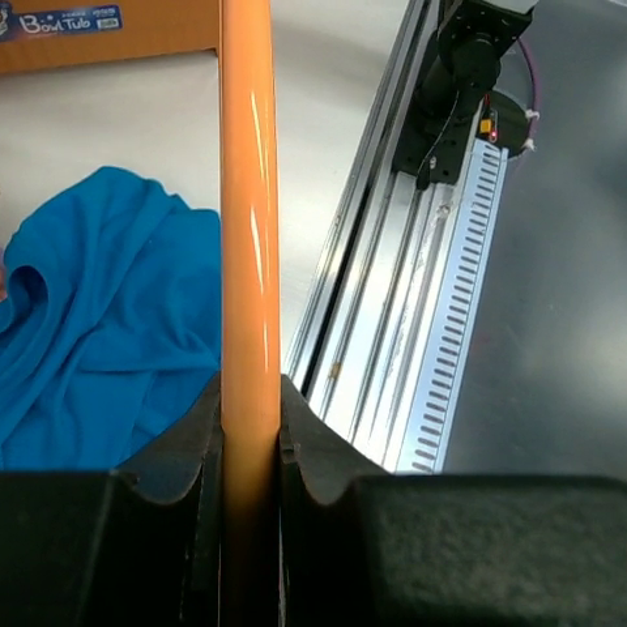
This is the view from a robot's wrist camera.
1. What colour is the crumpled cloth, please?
The crumpled cloth is blue.
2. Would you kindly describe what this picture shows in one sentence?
A dark gripper holds a glossy orange rod above a light work surface, with a crumpled blue cloth on the left and a metal rail with a slotted strip on the right.
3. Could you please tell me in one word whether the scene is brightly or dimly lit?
Brightly
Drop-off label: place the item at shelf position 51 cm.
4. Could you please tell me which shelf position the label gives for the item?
51 cm
